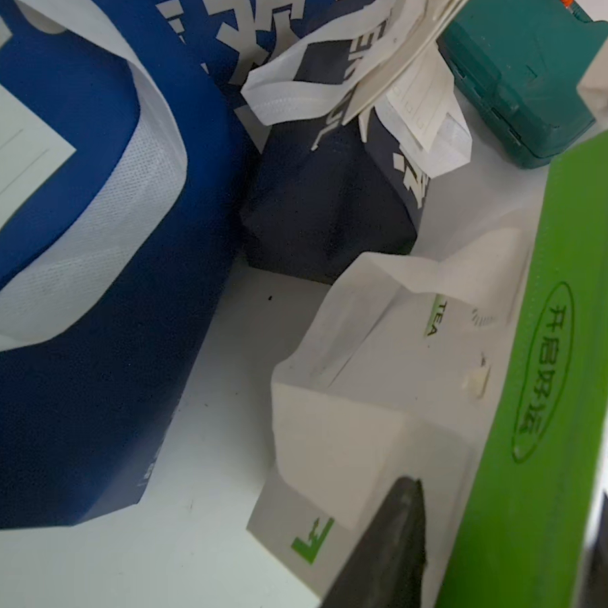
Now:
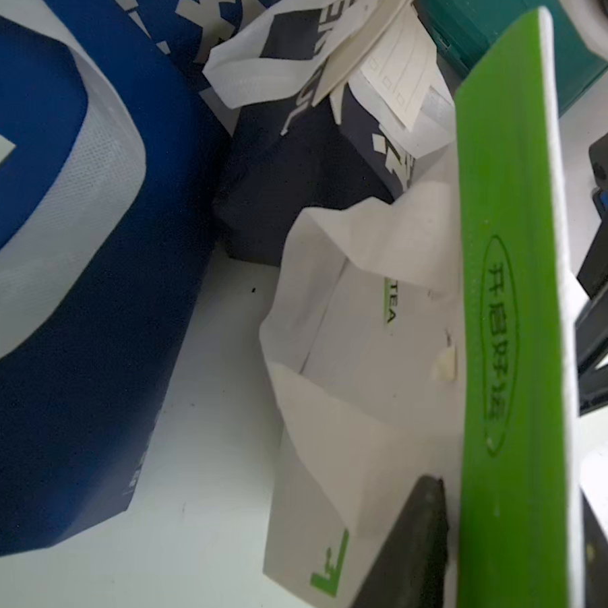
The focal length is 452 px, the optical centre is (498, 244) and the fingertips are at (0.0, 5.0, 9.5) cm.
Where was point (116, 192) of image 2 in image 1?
[158, 196]
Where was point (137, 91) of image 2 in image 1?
[185, 107]
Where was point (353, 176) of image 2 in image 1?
[374, 191]
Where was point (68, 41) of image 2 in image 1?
[133, 60]
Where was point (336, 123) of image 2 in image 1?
[361, 142]
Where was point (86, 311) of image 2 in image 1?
[124, 303]
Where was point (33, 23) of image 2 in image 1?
[107, 44]
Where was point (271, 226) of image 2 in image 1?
[294, 237]
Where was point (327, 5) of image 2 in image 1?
[357, 37]
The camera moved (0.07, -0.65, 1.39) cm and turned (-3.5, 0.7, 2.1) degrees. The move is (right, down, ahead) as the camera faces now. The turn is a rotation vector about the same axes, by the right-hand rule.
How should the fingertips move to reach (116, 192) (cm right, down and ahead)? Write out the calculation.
In image 1: (158, 196)
Lens distortion: small
Corrected for the turn = (158, 196) rotated by (3.5, -0.7, -2.1) degrees = (145, 180)
Disparity in x = 145 - 116 = 29 px
Pixels from centre = 145 - 498 = -353 px
Depth = (focal length * move right - pixels from centre * move ahead) / disparity = (452 * 0.07 - (-353) * 1.39) / 29 = (31.64 - (-490.67)) / 29 = 522.31 / 29 = 18.0 cm
Right of the camera = (x - centre x) * depth / focal length = (116 - 498) * 18.0 / 452 = -15.2 cm
Down from the camera = (y - centre y) * depth / focal length = (192 - 244) * 18.0 / 452 = -2.1 cm
Offset = (right, down, depth) - fingertips = (-15.2, -2.1, 18.0) - (0.0, 5.0, 9.5) = (-15.2, -7.1, 8.5) cm
Between the fingers? no
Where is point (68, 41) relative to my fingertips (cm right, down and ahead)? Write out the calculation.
In image 1: (133, 60)
Lens distortion: small
Corrected for the turn = (133, 60) rotated by (3.5, -0.7, -2.1) degrees = (107, 39)
Disparity in x = 107 - 68 = 39 px
Pixels from centre = 107 - 498 = -391 px
Depth = (focal length * move right - pixels from centre * move ahead) / disparity = (452 * 0.07 - (-391) * 1.39) / 39 = (31.64 - (-543.49)) / 39 = 575.13 / 39 = 14.7 cm
Right of the camera ~ -14.1 cm
Down from the camera ~ -6.2 cm
Offset = (right, down, depth) - fingertips = (-14.1, -6.2, 14.7) - (0.0, 5.0, 9.5) = (-14.1, -11.2, 5.2) cm
Between the fingers? no
